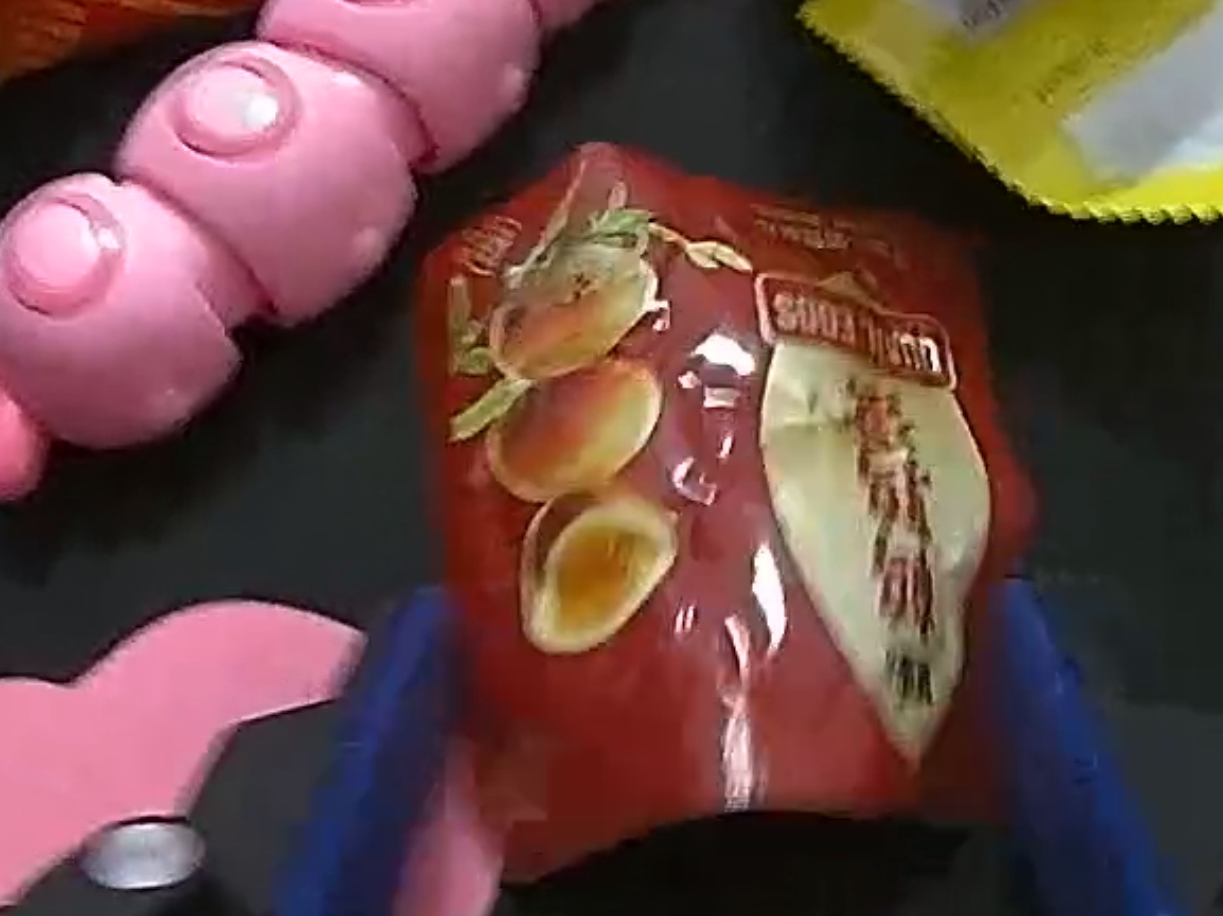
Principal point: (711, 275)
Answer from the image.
Q: From the gripper camera's point of view, where exactly is the red peach-print snack packet? Please answer with x, y, z in cm using the axes x forward, y left, z up.
A: (11.3, 0.0, -1.6)
Q: What is the camera-relative position of the pink caterpillar toy, in cm, with the axes x forward, y left, z up?
A: (14.5, 4.4, 2.8)
